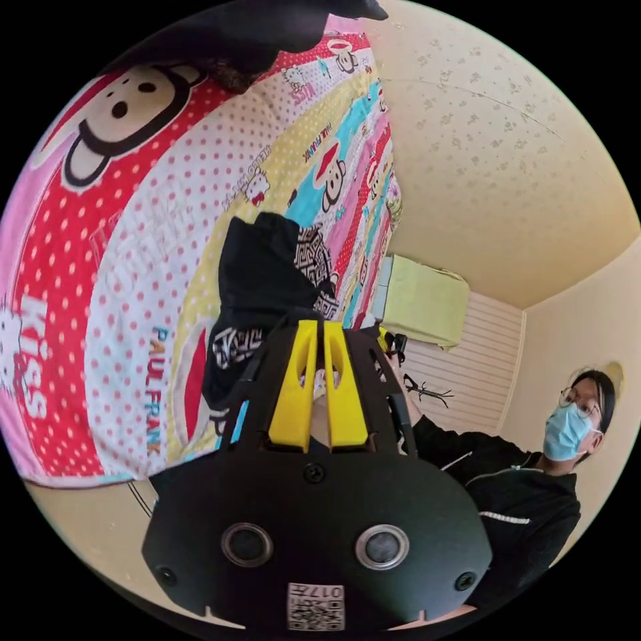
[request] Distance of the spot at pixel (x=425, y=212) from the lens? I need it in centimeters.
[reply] 142.6
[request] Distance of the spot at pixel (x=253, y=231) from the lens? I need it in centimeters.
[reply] 25.4
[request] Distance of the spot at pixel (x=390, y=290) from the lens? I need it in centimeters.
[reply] 228.2
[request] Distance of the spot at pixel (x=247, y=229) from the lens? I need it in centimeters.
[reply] 24.4
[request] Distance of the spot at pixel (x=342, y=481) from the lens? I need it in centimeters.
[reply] 4.4
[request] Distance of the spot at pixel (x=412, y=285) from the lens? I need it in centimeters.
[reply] 224.5
